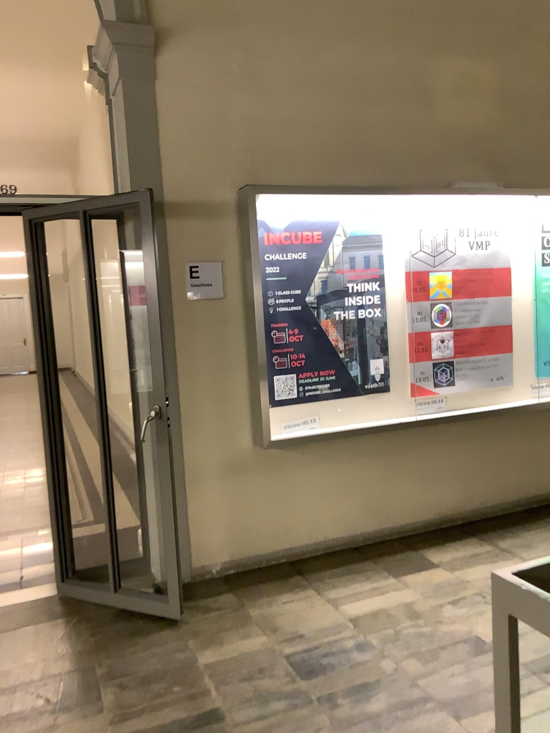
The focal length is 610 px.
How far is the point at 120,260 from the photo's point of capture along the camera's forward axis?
10.4 feet

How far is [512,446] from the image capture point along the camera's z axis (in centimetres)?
432

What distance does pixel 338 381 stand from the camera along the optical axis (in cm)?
374

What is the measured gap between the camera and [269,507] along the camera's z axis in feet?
12.0

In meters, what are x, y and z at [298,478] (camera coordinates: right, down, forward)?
(0.15, 0.73, 3.73)

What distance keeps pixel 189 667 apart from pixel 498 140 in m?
3.69

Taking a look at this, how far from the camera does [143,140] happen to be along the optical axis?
3.26 m

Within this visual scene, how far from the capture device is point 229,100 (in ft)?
11.3

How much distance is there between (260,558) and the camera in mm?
3645

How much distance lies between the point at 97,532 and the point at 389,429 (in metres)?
1.89

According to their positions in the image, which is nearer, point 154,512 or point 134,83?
point 154,512

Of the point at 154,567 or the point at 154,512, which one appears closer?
the point at 154,512

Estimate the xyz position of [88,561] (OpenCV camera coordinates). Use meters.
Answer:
(-1.02, 1.11, 3.36)

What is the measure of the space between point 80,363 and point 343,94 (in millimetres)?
2241

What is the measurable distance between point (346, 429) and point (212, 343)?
3.27 feet

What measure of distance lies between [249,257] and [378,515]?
1846 mm

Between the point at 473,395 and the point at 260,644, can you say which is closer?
the point at 260,644

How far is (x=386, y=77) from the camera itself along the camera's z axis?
3.79 metres

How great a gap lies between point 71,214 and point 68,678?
217 centimetres

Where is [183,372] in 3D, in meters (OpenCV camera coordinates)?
(-0.51, 0.08, 3.42)

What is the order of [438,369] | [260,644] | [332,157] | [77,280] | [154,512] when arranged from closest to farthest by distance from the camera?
[260,644] → [154,512] → [77,280] → [332,157] → [438,369]

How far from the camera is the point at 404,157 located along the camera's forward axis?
3867 millimetres

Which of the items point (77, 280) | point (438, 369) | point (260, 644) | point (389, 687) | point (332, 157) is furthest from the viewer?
point (438, 369)
